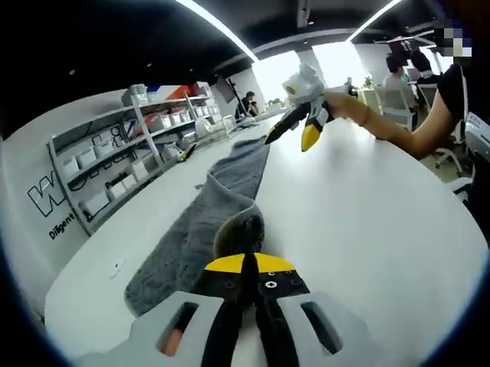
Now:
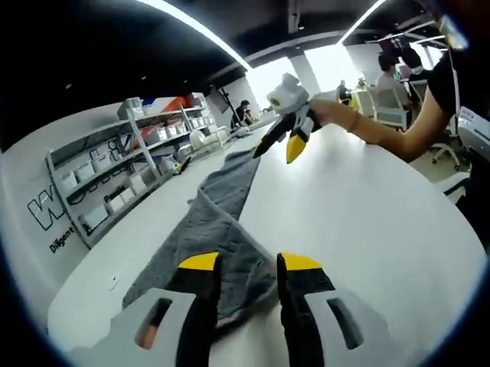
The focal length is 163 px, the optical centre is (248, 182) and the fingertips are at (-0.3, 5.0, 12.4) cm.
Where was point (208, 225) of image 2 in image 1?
[223, 210]
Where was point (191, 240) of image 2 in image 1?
[205, 224]
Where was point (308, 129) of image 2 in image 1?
[323, 120]
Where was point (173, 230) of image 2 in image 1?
[180, 215]
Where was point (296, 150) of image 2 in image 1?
[311, 139]
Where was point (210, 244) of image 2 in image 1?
[224, 228]
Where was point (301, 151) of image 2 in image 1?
[316, 140]
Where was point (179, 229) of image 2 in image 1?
[188, 214]
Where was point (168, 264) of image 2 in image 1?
[177, 249]
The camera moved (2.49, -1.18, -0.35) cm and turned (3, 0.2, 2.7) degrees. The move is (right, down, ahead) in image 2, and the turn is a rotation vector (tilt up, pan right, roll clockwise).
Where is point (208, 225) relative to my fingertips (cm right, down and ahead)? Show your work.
Match in image 1: (223, 210)
Lens distortion: too large to triangulate
Depth by eye ≈ 27.8 cm
Right of the camera ≈ -7.1 cm
Down from the camera ≈ 7.7 cm
From the fingertips = (right, down, depth) - fingertips = (-7.1, 7.7, 27.8) - (-0.3, 5.0, 12.4) = (-6.8, 2.7, 15.4) cm
Would closing now pinch that exact spot? no
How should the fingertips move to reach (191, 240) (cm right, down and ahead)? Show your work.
Match in image 1: (205, 224)
Lens distortion: too large to triangulate
Depth by eye ≈ 25.3 cm
Right of the camera ≈ -9.6 cm
Down from the camera ≈ 9.8 cm
From the fingertips = (right, down, depth) - fingertips = (-9.6, 9.8, 25.3) - (-0.3, 5.0, 12.4) = (-9.3, 4.8, 12.9) cm
Would closing now pinch that exact spot? no
